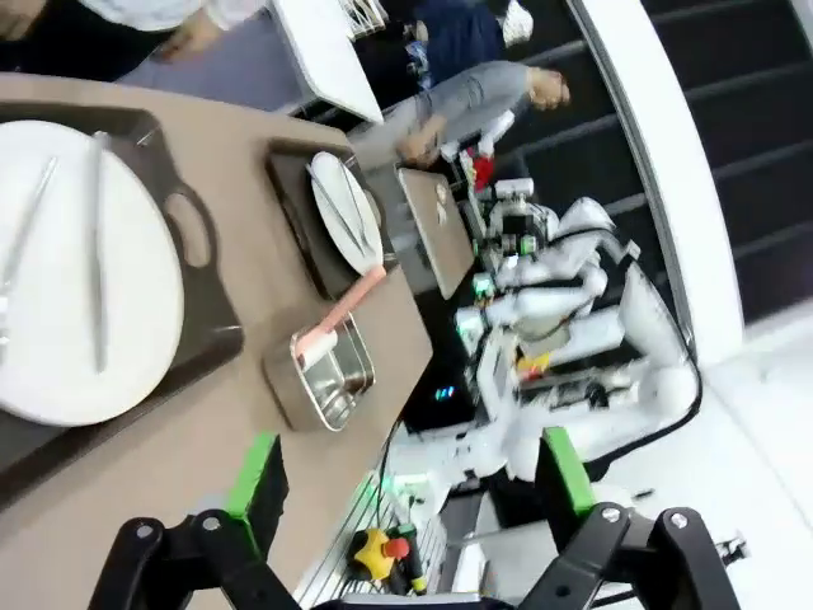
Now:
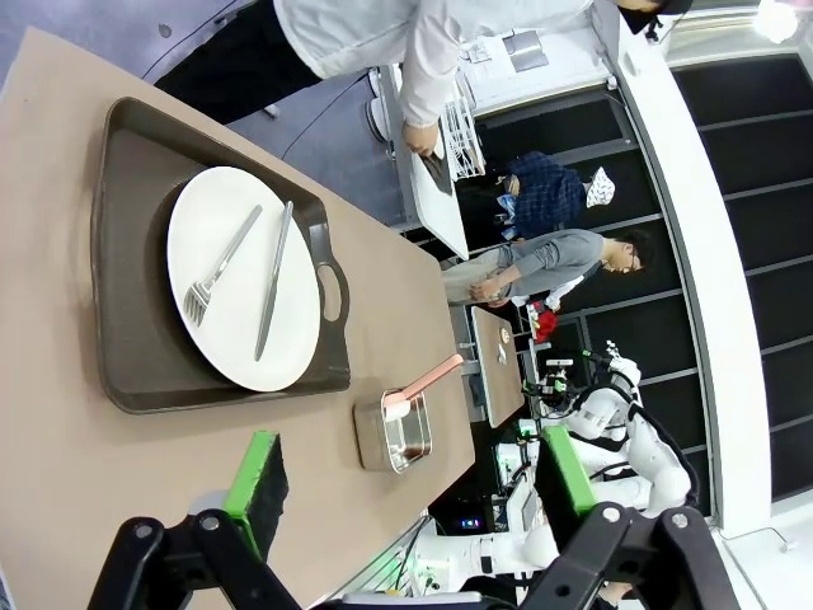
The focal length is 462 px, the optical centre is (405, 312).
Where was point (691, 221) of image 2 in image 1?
[619, 47]
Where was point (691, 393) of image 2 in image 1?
[644, 220]
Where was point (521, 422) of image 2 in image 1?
[475, 280]
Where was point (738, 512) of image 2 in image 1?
[711, 336]
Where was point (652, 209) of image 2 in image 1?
[574, 35]
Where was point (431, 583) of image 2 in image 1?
[414, 500]
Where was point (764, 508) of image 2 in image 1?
[736, 336]
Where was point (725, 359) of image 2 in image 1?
[675, 182]
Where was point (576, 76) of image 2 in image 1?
out of view
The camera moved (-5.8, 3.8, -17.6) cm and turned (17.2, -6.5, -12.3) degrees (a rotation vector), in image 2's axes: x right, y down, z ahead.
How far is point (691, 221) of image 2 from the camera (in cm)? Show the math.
Match in image 1: (619, 47)
Lens distortion: too large to triangulate
Depth ≈ 385.1 cm
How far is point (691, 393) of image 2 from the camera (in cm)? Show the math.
Match in image 1: (644, 220)
Lens distortion: too large to triangulate
Depth ≈ 391.6 cm
